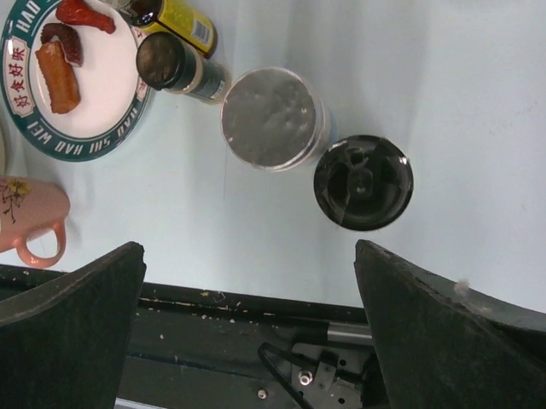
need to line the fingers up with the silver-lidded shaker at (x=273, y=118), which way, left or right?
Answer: From the hand's current position, the silver-lidded shaker at (x=273, y=118) is to the right.
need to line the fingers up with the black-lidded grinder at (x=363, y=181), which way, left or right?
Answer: From the hand's current position, the black-lidded grinder at (x=363, y=181) is to the right.
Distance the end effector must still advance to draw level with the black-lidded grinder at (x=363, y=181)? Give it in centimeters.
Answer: For the fingertips to be even with the black-lidded grinder at (x=363, y=181), the arm must advance 7.3 cm.
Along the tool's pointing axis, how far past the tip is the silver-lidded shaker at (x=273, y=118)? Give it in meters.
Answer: The silver-lidded shaker at (x=273, y=118) lies ahead of the gripper tips, along the gripper axis, by 0.084 m.
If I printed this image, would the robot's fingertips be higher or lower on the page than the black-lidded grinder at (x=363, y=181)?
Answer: In the image, the robot's fingertips appear lower than the black-lidded grinder at (x=363, y=181).
